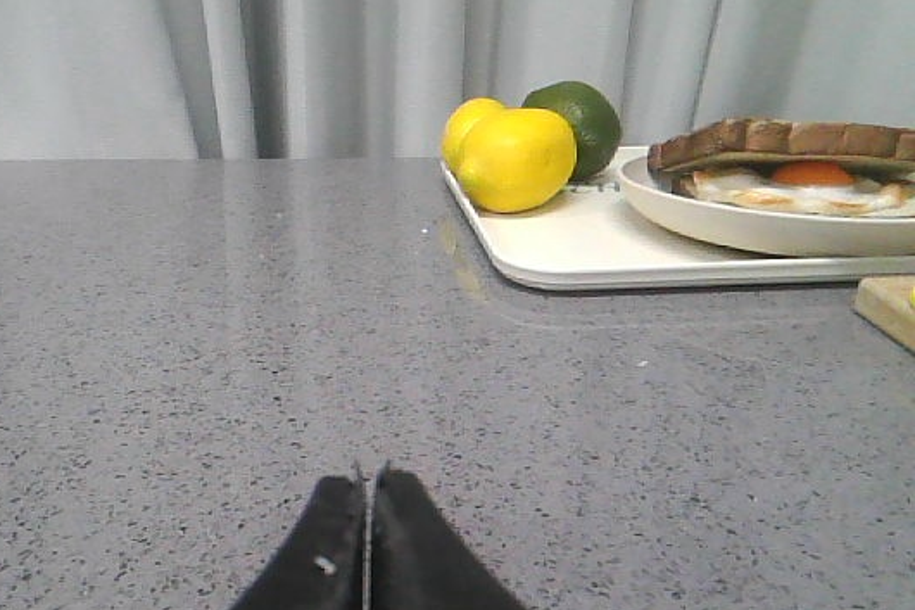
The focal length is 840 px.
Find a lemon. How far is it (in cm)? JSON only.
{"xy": [518, 154], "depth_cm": 50.4}
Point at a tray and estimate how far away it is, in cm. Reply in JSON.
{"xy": [587, 241], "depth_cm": 48.3}
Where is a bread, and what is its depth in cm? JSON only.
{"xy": [751, 140], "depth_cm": 45.4}
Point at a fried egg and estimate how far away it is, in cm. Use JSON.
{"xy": [808, 187], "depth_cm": 46.8}
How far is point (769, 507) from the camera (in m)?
0.256
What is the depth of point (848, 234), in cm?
40.6
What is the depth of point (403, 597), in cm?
9.0
